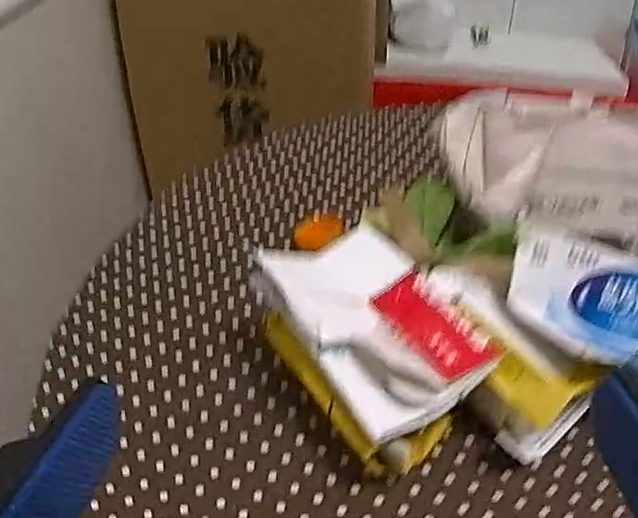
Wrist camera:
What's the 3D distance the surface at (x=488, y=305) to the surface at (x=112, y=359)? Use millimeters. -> 204 mm.
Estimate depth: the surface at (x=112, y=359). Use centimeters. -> 30.5 cm.
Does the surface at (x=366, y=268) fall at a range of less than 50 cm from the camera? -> Yes.
